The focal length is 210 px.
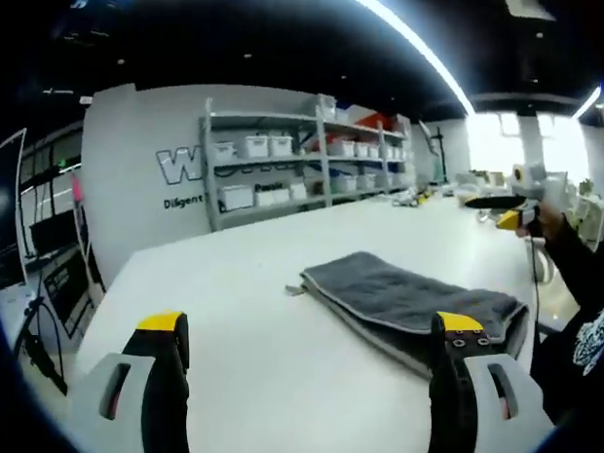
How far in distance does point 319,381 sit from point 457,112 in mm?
6189

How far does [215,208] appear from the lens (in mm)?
2002

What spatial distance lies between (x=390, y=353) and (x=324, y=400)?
3.57 inches

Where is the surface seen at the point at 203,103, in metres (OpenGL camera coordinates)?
(-1.371, 1.677, -2.240)

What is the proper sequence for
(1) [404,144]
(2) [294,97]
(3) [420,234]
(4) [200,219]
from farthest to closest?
(1) [404,144] > (2) [294,97] > (4) [200,219] > (3) [420,234]

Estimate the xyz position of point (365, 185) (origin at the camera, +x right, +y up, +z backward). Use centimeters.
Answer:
(109.8, 70.7, -340.7)

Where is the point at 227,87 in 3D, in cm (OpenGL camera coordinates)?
(-110.6, 203.0, -238.2)

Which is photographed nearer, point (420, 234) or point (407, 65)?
point (420, 234)

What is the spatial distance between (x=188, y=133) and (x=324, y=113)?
1923 mm

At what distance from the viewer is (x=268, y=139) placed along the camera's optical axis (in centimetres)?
224.5

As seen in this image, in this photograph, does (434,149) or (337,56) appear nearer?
(434,149)

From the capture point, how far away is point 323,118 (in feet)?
8.72

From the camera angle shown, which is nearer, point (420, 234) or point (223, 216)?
point (420, 234)

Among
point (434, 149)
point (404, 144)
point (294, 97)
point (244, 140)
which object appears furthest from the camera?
point (404, 144)

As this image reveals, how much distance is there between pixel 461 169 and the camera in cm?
406.0

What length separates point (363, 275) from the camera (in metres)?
0.35

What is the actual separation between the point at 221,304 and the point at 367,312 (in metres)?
0.26

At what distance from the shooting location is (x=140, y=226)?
6.409 feet

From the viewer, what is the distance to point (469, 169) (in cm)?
386.5

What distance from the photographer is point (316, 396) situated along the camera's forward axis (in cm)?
15.5

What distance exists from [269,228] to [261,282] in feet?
1.81

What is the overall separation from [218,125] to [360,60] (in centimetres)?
229.1

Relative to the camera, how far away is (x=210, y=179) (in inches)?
75.67
